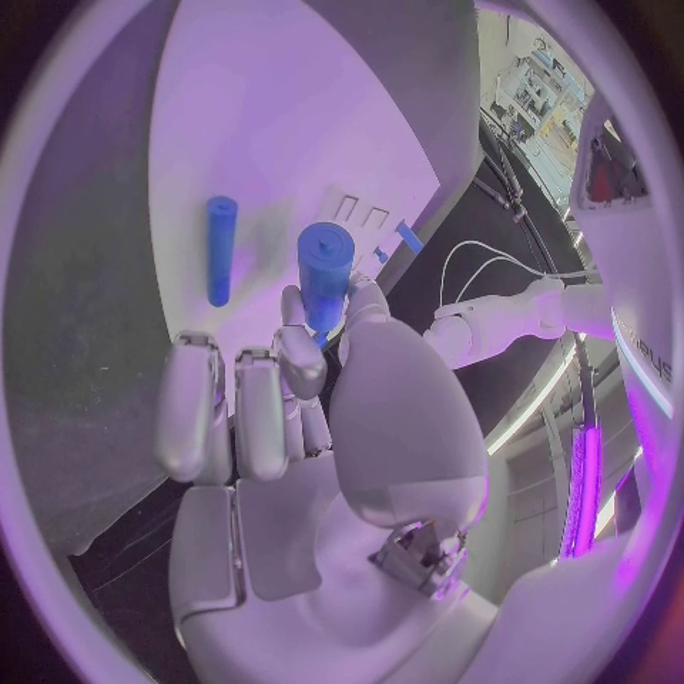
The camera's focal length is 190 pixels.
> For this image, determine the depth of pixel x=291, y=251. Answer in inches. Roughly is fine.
6 in
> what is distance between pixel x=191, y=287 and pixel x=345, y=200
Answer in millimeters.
112 mm
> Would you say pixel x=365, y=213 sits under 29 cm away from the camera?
Yes
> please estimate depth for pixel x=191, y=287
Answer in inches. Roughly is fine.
4 in
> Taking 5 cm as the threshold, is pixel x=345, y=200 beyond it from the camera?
Yes
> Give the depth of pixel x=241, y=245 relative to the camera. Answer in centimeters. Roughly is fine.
10 cm
